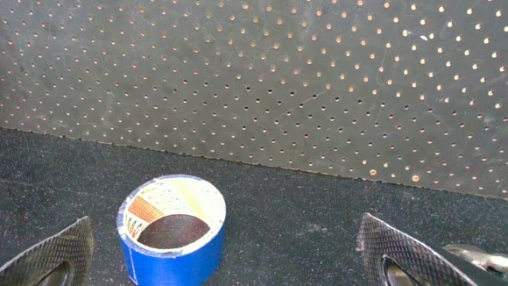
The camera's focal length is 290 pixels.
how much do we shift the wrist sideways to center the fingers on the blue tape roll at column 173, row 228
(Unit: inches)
2 in to the left
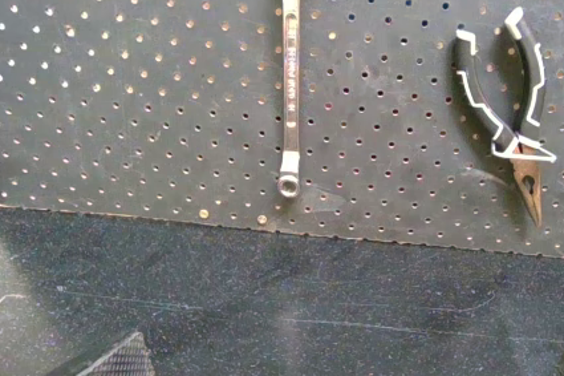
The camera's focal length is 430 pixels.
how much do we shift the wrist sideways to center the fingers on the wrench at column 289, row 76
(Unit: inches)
2 in to the left
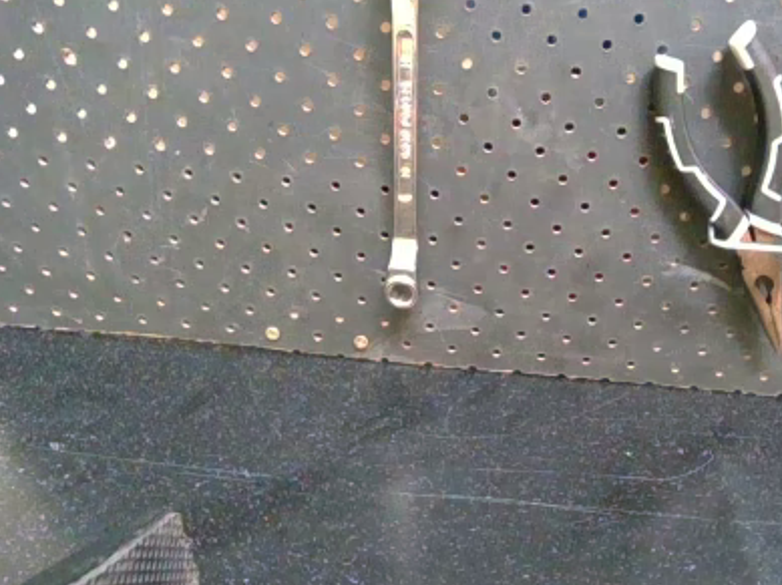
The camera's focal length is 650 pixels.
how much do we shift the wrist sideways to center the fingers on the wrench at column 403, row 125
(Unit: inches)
2 in to the left
